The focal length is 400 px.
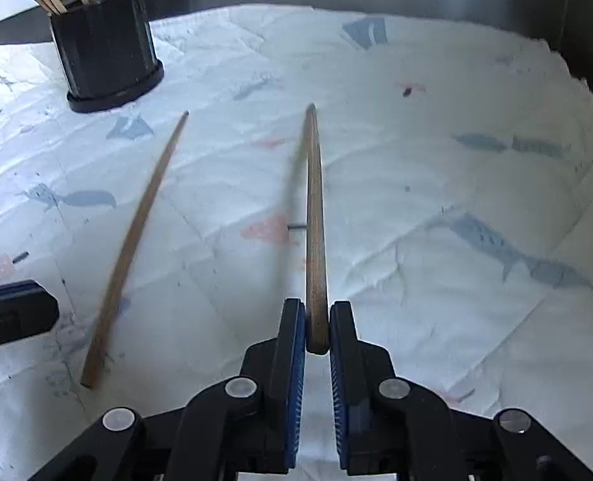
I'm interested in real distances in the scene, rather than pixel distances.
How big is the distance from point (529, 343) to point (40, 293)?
0.682 feet

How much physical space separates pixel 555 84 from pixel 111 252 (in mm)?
379

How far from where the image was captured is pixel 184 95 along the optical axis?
1.122 feet

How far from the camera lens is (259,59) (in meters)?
0.386

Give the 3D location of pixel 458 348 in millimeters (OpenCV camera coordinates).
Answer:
(66, 46, 149)

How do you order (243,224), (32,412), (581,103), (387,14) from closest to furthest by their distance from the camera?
(32,412) < (243,224) < (581,103) < (387,14)

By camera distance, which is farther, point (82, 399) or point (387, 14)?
point (387, 14)

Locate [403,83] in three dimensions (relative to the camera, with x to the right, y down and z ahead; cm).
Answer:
(9.4, -13.8, 31.7)

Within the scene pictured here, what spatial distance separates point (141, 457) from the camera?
6.9 centimetres

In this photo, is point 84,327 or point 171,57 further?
point 171,57

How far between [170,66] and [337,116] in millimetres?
236

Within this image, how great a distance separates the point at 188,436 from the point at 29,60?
1.907 feet

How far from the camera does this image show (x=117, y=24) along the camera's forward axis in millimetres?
301

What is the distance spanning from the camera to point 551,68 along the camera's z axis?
29.9 cm

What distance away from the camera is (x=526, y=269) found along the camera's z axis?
6.78 inches

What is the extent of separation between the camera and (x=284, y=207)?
0.220 metres

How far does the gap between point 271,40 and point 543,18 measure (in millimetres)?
339

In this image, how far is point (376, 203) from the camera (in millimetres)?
216

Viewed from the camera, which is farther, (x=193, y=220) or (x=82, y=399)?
(x=193, y=220)

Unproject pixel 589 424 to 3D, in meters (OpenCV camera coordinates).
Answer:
(0.117, 0.079, 0.114)

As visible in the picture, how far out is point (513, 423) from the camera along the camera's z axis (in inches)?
2.59

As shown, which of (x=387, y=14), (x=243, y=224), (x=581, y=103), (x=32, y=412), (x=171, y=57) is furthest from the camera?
(x=171, y=57)

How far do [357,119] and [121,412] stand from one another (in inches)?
10.21
